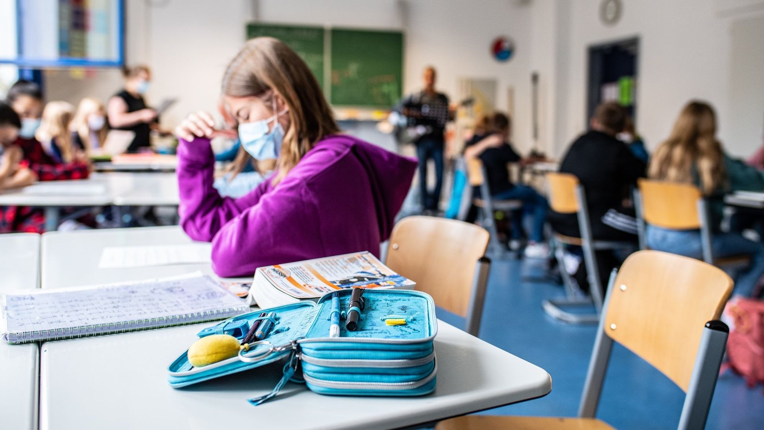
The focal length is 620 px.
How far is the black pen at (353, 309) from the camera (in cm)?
76.4
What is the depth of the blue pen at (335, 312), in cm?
73.9
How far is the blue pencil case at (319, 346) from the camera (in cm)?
68.2
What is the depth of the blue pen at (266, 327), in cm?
79.0
